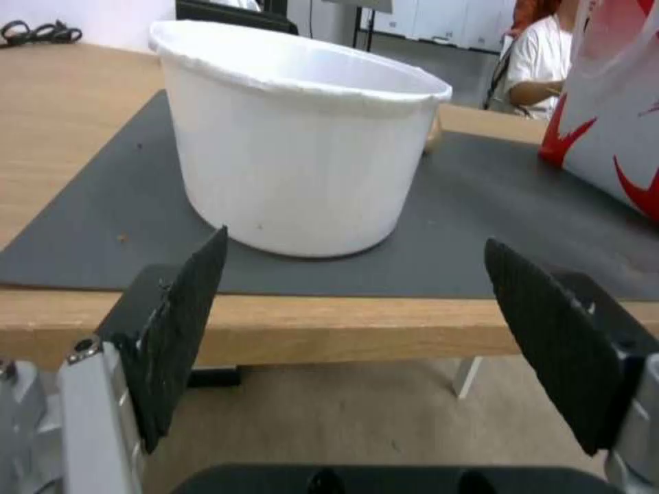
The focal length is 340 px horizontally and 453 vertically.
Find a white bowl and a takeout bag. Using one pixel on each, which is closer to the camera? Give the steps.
White bowl: at (301, 131), depth ~ 19.5 cm
Takeout bag: at (603, 131), depth ~ 45.1 cm
Comparison: 19.5 < 45.1
Answer: white bowl
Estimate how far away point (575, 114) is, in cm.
49.2
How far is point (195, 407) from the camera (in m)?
1.040
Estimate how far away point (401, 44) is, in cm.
292.6
